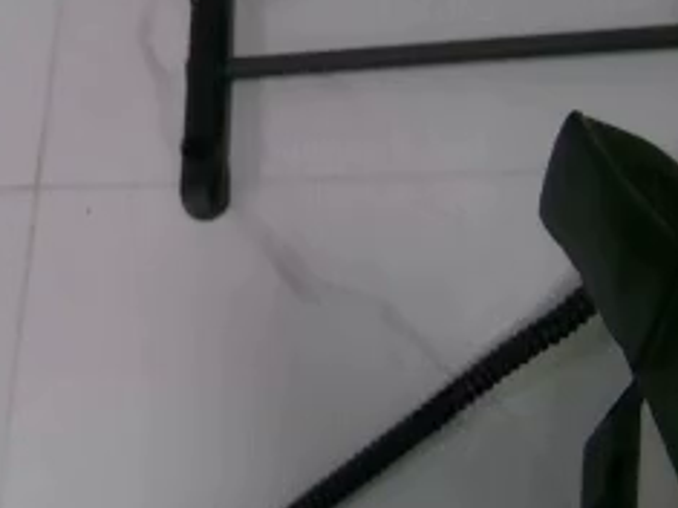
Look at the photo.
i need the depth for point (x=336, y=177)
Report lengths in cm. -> 81.0 cm.
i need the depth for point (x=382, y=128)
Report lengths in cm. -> 82.1 cm.
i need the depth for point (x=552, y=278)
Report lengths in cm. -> 77.0 cm.
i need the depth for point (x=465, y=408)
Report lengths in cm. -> 74.9 cm.
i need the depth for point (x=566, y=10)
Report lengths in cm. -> 84.3 cm.
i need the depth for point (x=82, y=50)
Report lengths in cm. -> 86.6 cm.
